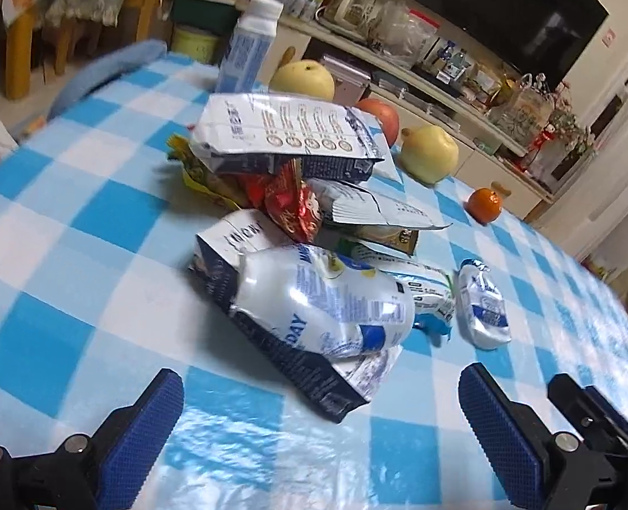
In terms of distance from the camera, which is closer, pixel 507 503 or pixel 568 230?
pixel 507 503

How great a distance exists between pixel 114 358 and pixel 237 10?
1.45 metres

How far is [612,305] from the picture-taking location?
1.983 feet

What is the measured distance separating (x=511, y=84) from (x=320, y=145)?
1633 millimetres

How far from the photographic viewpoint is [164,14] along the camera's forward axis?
1113 mm

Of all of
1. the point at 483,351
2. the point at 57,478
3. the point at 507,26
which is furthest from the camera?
the point at 507,26

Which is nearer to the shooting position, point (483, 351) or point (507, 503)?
point (507, 503)

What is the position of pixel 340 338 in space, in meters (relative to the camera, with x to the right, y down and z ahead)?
(0.012, 0.039, 0.156)

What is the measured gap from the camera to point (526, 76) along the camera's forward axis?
4.040 ft

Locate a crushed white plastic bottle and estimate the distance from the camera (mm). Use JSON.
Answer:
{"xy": [326, 309], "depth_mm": 158}

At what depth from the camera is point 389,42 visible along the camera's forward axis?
1.15 metres

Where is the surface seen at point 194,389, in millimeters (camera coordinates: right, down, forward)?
(-62, 69, 160)

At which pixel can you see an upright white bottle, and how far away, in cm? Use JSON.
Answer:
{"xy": [250, 46], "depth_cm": 34.0}

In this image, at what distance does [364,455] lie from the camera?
0.17m

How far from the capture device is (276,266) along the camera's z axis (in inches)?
6.23

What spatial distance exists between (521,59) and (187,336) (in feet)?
6.16

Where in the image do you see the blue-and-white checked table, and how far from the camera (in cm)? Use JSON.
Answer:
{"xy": [46, 300], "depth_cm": 14.8}

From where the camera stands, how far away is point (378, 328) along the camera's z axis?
16.3 cm

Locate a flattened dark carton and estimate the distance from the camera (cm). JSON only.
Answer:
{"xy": [303, 373], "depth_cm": 17.9}

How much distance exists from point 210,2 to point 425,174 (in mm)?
1288

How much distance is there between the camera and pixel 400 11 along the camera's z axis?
1.07 meters
